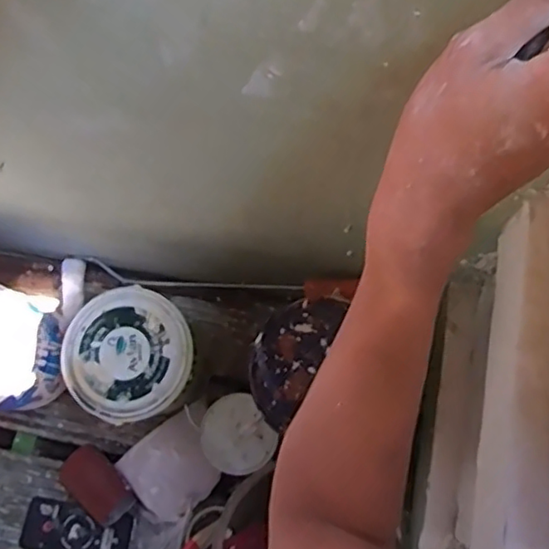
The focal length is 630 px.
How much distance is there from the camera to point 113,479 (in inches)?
36.82

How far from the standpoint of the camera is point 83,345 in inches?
34.04

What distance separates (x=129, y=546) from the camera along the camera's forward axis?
958 mm

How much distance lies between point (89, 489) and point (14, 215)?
1.348 feet

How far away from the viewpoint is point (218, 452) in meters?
0.869

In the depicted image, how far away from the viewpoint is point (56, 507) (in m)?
0.978

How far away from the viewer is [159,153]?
0.664 meters

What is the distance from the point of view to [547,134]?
25.6cm

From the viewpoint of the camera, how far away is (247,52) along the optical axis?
1.445 feet

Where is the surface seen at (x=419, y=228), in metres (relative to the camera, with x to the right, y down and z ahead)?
(0.067, -0.021, 0.290)

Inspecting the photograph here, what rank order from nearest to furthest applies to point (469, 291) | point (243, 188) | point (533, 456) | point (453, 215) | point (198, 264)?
point (453, 215), point (533, 456), point (243, 188), point (469, 291), point (198, 264)

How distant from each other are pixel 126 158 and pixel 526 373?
461mm

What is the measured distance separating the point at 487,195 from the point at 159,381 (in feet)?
2.118

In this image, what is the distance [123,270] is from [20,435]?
0.316 m

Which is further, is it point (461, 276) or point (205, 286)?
point (205, 286)

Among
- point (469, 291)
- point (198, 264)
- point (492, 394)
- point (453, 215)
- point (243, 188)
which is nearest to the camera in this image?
point (453, 215)

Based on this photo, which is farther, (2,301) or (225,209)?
(2,301)

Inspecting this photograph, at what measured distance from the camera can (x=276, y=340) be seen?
2.233ft

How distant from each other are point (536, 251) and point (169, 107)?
33.4cm

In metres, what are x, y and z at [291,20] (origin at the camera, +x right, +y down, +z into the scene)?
(0.011, -0.163, 0.399)

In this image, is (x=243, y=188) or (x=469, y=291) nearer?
(x=243, y=188)

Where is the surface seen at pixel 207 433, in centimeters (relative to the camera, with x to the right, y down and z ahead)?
(-9.2, 21.7, 86.8)

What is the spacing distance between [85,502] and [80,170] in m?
0.488
